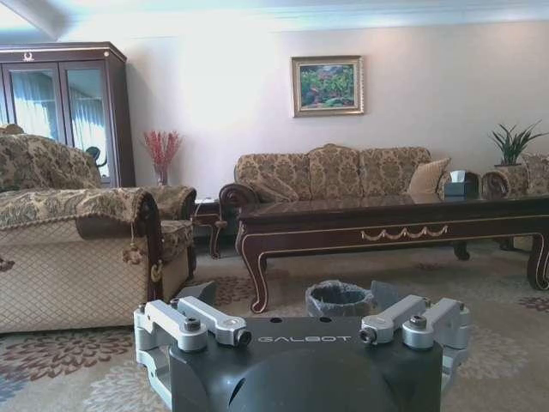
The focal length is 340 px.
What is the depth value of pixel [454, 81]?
Around 3.75 m.
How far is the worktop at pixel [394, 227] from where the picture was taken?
Around 1.71 m.
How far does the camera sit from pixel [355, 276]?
Around 2.23 m.
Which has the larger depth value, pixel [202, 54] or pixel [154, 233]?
Pixel [202, 54].
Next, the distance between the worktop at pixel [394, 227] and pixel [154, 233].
Around 1.17 m.
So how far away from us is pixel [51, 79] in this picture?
Around 3.20 m.
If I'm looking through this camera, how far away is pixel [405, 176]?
Around 3.45 m.
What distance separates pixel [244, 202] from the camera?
Around 2.86 m.
